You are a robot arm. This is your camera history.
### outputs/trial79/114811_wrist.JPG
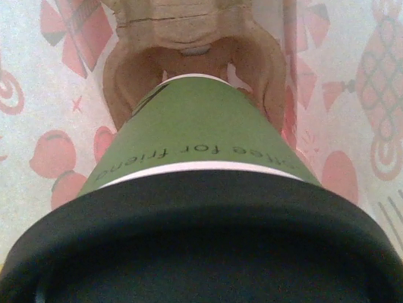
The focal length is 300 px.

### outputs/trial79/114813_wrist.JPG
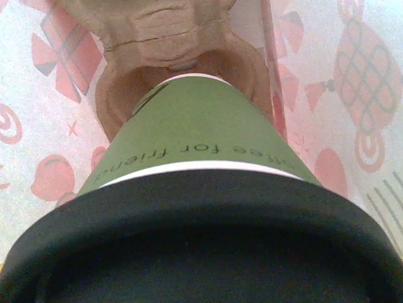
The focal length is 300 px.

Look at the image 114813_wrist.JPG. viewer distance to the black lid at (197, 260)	2.0 in
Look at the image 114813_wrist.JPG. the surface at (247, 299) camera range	1.9 in
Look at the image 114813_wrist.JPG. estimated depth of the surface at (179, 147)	2.6 in
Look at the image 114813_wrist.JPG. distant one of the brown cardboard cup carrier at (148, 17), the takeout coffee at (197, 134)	the brown cardboard cup carrier
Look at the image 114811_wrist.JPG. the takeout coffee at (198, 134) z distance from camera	2.9 in
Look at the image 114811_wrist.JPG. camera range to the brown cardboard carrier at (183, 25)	6.2 in
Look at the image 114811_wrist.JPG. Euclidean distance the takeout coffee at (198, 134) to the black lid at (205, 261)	1.3 in
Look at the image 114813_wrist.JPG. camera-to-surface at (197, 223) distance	2.0 in
